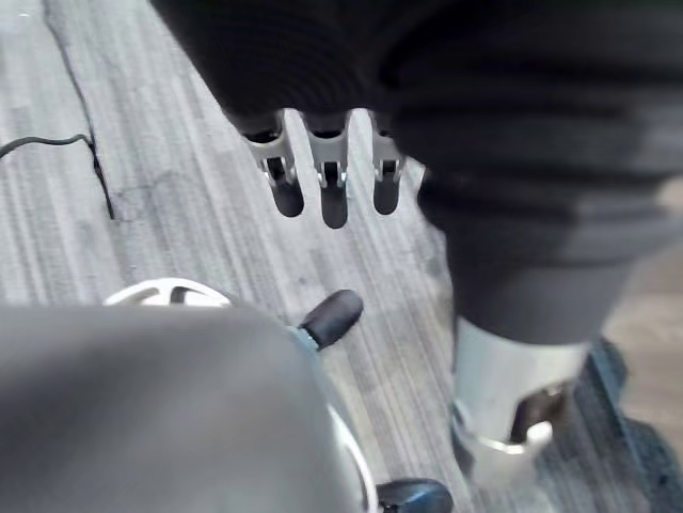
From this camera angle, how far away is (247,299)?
55.7cm

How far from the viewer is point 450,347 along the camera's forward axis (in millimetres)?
570

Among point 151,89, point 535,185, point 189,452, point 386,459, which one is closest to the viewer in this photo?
point 535,185

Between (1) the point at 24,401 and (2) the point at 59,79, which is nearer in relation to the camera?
(1) the point at 24,401

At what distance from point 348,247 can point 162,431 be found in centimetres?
51.2

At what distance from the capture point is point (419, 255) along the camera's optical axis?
1.954ft

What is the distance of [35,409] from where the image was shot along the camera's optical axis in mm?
69

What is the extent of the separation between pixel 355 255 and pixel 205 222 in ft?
0.902

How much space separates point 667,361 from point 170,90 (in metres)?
0.848

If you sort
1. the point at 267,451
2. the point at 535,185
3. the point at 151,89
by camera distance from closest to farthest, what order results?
1. the point at 535,185
2. the point at 267,451
3. the point at 151,89

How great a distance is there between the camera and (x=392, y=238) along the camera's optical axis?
1.959ft

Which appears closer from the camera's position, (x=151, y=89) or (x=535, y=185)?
(x=535, y=185)

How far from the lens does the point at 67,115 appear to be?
594 millimetres

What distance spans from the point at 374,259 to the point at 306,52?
0.529 meters

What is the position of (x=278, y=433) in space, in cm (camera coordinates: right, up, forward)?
(-2.5, -5.9, 11.4)

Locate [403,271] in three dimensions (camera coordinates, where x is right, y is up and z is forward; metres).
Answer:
(0.101, -0.012, 0.588)

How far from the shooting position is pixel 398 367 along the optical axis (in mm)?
559

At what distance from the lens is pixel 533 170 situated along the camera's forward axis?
1.98 inches

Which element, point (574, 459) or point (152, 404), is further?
point (574, 459)

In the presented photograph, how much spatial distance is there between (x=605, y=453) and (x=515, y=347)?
71.9cm

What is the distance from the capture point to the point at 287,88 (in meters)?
0.073

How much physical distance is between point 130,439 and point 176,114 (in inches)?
26.67

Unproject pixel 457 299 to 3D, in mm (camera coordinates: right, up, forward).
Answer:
(24, -8, 72)
